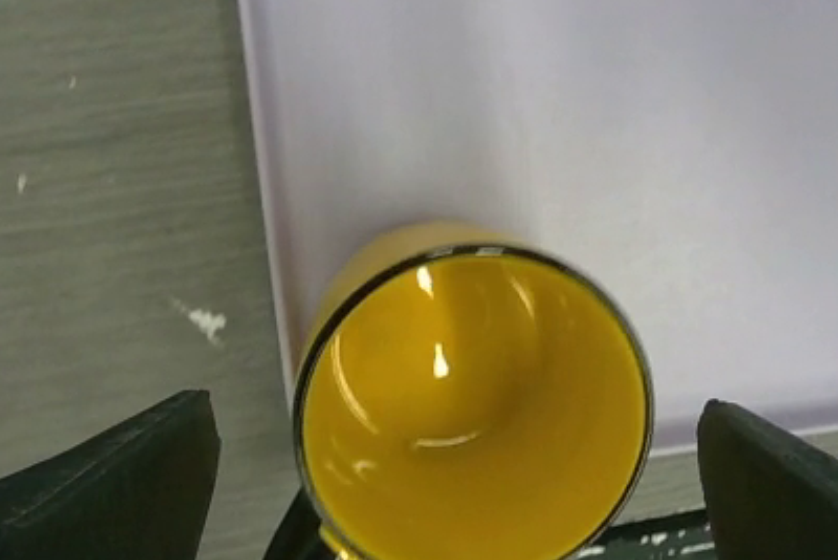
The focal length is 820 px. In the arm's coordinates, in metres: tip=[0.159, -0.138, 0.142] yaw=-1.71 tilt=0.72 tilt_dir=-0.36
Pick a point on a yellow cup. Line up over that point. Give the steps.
Yellow cup: pixel (474, 389)
Going straight down, the gripper lands at: (389, 306)
Gap right in the image: about 0.028 m
Gap up in the image: about -0.029 m
Image right, in the arm's axes = (cos(yaw), sin(yaw)) = (cos(-1.71), sin(-1.71)) = (-0.139, -0.990)
Image up, in the arm's axes = (-sin(yaw), cos(yaw)) = (0.990, -0.139)
Move = gap right * image right + gap up * image up = 0.028 * (-0.139, -0.990) + (-0.029) * (0.990, -0.139) = (-0.033, -0.024) m
New position = tip + move = (0.159, -0.138) + (-0.033, -0.024) = (0.126, -0.162) m
Distance to move = sqrt((-0.033)^2 + (-0.024)^2) = 0.041 m
Lined up before the move (within 0.02 m)? 0.041 >= 0.02, so no
